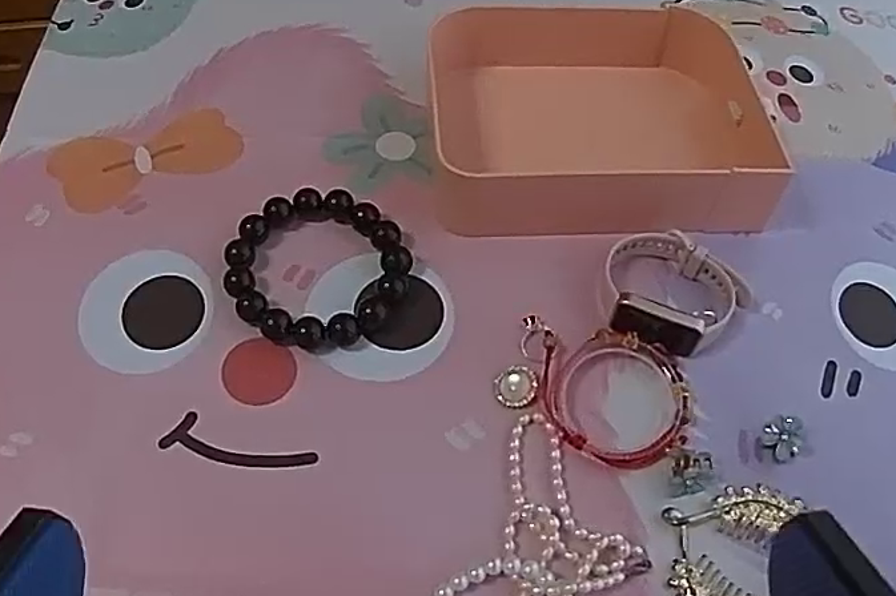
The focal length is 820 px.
If a lid made to fit the box near (570, 116) were put over the watch, would it be too small?
no

If the camera rolled a full turn around its lens axis, which side of the image would the watch be on, right or left?
right

Trimming one side off the image so that the watch is cut out, which side goes, the left or right?
right

Would placing the watch require more free space than placing the box near (570, 116)?
no

